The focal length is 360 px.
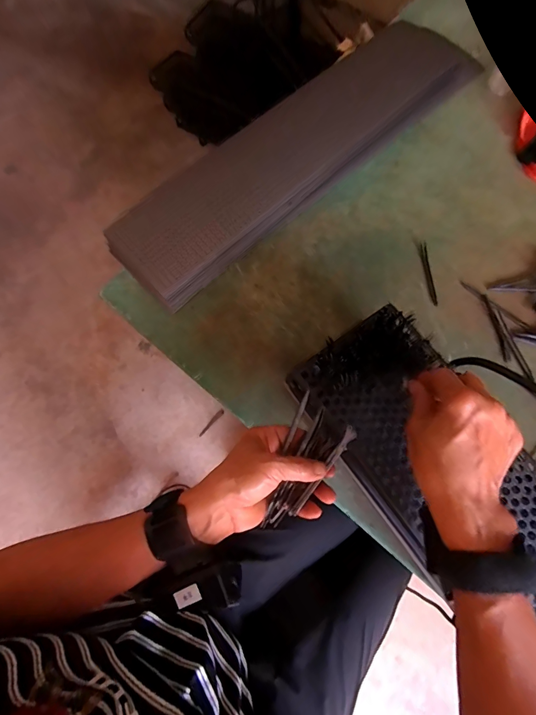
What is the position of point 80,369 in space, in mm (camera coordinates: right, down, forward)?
(-565, 37, 1086)

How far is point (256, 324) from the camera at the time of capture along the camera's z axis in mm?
488

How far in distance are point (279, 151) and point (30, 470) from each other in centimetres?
104.8

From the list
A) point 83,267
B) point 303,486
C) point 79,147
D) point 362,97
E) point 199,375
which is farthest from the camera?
point 79,147

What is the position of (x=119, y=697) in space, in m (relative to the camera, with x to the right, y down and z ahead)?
(-0.100, 0.230, 0.243)

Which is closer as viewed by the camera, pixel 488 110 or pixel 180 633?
pixel 180 633

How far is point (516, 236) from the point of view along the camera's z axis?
518 millimetres

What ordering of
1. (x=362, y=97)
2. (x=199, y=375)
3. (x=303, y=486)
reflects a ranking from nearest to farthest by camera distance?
(x=303, y=486) < (x=199, y=375) < (x=362, y=97)

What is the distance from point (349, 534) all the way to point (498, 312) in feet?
1.181

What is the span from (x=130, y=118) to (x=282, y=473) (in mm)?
1586

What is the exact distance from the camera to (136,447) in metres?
1.094

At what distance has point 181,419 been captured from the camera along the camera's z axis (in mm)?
1059

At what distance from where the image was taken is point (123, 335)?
1.085 meters

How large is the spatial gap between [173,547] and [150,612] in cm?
13.0

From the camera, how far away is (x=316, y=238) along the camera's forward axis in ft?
1.728

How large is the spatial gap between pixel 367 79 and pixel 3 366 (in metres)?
1.185

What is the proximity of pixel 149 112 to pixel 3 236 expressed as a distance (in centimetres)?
71.5

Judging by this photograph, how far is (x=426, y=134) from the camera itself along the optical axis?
569mm

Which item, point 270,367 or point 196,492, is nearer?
point 196,492

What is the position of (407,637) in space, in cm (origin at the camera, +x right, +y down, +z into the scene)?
(32.8, 65.6, 84.5)

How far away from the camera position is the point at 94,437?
101.6 cm

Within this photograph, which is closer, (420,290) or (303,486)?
(303,486)

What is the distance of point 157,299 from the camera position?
1.578 ft
